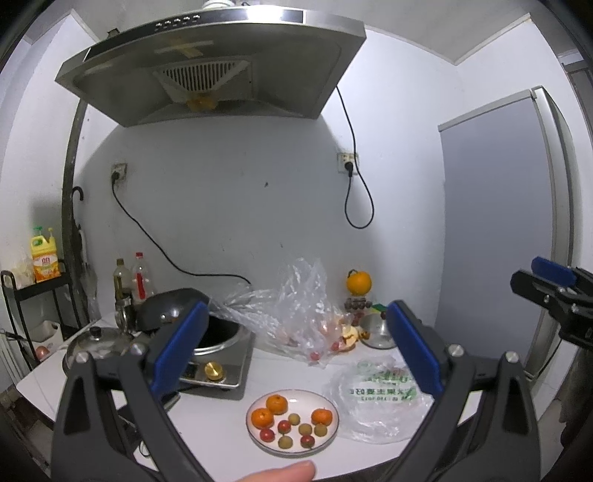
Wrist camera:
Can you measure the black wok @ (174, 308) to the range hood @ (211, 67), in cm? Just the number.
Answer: 73.1
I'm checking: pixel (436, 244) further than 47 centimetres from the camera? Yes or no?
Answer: Yes
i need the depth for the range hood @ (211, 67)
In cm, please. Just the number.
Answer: 51.3
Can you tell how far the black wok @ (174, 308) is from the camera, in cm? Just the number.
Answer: 56.3
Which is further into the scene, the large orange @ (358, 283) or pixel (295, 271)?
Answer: large orange @ (358, 283)
